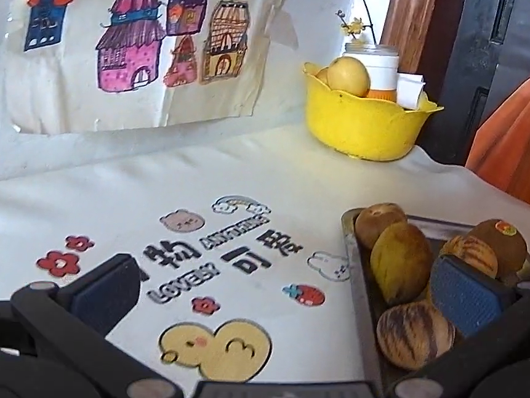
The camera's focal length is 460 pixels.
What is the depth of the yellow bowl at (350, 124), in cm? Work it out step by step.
Actual size ≈ 16.8 cm
Edges: (306, 103), (419, 133)
Size in the image = √((419 − 306)² + (133 − 103)²) = 117 px
Depth = focal length × actual size / size in the image = 460 × 16.8 / 117 = 66.1 cm
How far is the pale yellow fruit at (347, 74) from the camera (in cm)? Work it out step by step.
Actual size ≈ 5.9 cm
Edges: (327, 69), (369, 81)
Size in the image = √((369 − 327)² + (81 − 69)²) = 44 px
Depth = focal length × actual size / size in the image = 460 × 5.9 / 44 = 61.7 cm
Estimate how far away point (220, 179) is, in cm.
48.6
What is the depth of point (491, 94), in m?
0.885
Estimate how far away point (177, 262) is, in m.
0.328
